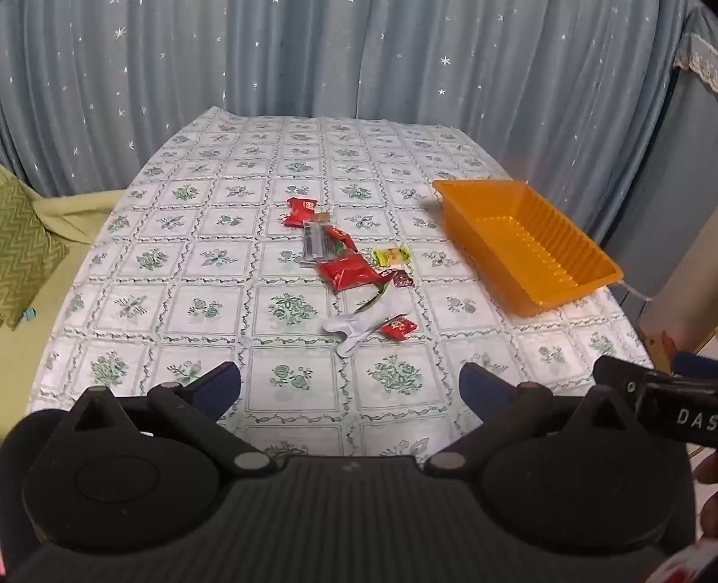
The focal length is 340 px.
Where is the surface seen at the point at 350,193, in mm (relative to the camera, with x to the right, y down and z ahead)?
(0, -156, 566)

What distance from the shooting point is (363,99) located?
0.89 m

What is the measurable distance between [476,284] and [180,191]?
1.690 feet

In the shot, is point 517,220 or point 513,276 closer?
point 513,276

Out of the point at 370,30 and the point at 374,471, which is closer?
the point at 374,471

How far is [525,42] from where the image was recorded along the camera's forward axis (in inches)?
30.87

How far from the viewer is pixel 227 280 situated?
39.4cm

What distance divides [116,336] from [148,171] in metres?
0.43

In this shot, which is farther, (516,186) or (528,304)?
(516,186)

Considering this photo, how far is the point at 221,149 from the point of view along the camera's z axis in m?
0.67

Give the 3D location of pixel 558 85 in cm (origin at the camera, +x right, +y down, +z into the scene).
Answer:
(69.5, -66.0, 81.1)

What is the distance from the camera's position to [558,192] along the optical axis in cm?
125.0

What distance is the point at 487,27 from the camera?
75.1cm

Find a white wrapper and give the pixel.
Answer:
[359,324]

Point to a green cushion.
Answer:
(22,250)

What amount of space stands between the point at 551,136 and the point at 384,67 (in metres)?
0.71

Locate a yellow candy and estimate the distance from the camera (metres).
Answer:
(394, 255), 0.442 metres

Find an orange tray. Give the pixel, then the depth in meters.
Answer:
(579,268), 0.447 meters

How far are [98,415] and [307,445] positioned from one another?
0.726 ft

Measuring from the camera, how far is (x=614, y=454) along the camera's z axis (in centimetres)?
4.7

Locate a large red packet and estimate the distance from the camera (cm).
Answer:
[348,272], 38.8 cm

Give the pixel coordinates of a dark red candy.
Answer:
(401, 278)

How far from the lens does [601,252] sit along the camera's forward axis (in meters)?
0.41
